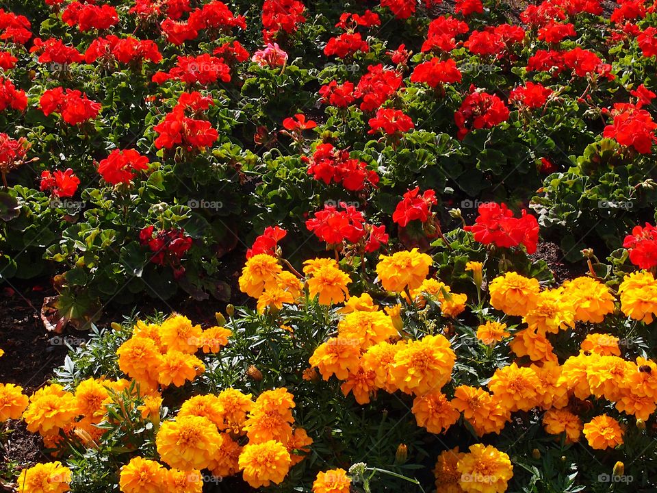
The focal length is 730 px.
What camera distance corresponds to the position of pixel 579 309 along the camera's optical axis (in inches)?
126

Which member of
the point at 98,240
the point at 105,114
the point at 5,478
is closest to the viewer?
the point at 5,478

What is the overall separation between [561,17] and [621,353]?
14.3 ft

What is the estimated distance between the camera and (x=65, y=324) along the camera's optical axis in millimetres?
4125

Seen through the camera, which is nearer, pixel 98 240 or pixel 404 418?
pixel 404 418

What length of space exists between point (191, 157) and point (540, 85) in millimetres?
2970

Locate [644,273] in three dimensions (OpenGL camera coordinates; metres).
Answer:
(1.46, -0.13, -3.38)

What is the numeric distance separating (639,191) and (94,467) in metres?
3.61

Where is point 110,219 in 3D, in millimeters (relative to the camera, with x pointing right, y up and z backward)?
(-1308, 162, -4383)

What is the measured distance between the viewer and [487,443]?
315cm

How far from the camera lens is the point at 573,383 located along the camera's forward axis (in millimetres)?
2975

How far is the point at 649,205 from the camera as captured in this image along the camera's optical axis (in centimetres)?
485

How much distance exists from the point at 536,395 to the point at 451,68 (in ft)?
9.52

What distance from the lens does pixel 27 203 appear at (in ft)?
14.8

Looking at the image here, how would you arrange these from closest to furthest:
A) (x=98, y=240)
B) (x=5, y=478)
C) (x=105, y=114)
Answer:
(x=5, y=478) → (x=98, y=240) → (x=105, y=114)

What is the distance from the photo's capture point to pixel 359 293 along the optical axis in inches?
149

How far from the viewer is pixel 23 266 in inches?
175

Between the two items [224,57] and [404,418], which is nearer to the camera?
[404,418]

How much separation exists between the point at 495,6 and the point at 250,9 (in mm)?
2477

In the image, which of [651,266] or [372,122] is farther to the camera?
[372,122]

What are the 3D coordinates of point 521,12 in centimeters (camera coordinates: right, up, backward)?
(199, 241, -752)

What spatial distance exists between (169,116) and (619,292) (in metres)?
2.77

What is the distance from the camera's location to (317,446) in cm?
293
